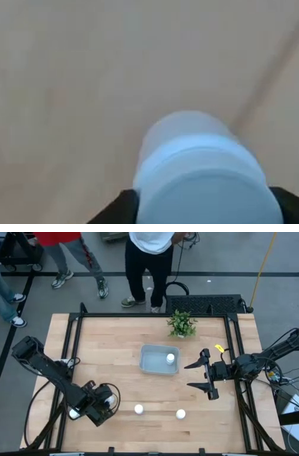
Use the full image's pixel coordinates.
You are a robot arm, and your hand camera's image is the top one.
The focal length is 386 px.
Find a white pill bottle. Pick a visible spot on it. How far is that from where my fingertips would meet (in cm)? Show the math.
Where the fingertips would meet: at (199, 201), depth ≈ 11.0 cm
White pill bottle: at (204, 212), depth ≈ 9.3 cm
Forward = object depth - fingertip depth = 9.3 - 11.0 = -1.7 cm
Right of the fingertips ≈ 0.0 cm
Down from the fingertips ≈ 0.0 cm
Total distance = sqrt(forward^2 + right^2 + down^2) = sqrt((-1.7)^2 + 0.0^2 + 0.0^2) = 1.7 cm
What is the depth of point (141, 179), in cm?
10.6
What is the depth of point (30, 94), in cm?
18.1
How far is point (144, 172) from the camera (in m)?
0.11
